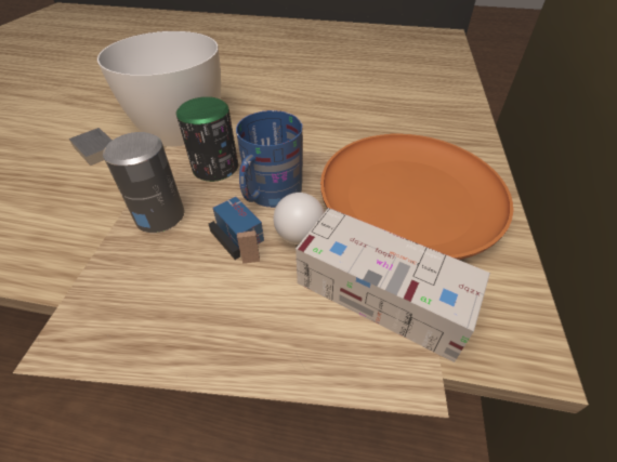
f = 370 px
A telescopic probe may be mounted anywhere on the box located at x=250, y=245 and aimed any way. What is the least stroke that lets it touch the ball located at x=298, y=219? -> 2.9 cm.
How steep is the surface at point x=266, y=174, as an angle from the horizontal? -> 89 deg.
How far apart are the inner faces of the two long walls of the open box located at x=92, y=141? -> 4.1 cm.
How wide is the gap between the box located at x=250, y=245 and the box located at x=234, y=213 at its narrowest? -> 0.8 cm.
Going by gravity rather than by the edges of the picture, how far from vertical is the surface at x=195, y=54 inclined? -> 6 deg.
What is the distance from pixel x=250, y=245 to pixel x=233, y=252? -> 3.1 cm.
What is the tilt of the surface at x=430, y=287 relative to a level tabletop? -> 0 deg.
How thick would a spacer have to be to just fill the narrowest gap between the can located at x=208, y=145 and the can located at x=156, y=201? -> 5.5 cm.
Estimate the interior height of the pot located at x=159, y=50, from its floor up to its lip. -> 13.8 cm.
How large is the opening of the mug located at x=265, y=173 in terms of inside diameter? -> 8.6 cm.
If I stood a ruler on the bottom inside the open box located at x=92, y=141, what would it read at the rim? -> 1.3 cm.
